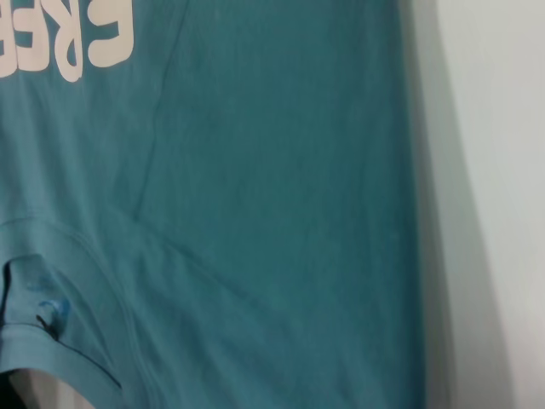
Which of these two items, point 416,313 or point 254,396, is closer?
point 416,313

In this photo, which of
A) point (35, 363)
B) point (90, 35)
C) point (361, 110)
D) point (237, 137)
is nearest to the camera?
point (361, 110)

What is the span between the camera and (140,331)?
0.267 metres

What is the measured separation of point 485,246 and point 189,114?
5.35 inches

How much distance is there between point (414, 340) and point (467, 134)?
7.4 centimetres

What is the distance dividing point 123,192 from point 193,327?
0.078 meters

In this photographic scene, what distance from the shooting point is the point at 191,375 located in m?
0.251

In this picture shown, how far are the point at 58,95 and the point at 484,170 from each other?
23.1cm

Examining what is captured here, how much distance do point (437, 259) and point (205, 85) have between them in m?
0.120

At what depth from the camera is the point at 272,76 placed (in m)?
0.202

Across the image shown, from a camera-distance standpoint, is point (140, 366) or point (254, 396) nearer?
point (254, 396)

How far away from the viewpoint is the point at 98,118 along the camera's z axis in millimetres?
271

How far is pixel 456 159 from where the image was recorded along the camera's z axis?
169 millimetres

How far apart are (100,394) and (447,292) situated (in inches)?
8.41

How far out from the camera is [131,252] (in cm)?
26.7

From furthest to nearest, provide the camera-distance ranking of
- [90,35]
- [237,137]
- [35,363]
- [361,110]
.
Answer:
[35,363] > [90,35] > [237,137] > [361,110]

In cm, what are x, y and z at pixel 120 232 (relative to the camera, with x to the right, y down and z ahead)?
(-8.2, 1.4, 27.0)

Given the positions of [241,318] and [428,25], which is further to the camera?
[241,318]

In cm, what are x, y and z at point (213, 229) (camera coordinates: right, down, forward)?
(-2.9, 1.1, 23.2)

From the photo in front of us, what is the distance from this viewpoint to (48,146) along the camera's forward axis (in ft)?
0.979

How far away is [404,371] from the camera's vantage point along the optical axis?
18.8 centimetres

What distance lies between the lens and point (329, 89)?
7.40 inches

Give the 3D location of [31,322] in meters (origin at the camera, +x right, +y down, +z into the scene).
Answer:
(-0.157, 0.075, 0.334)
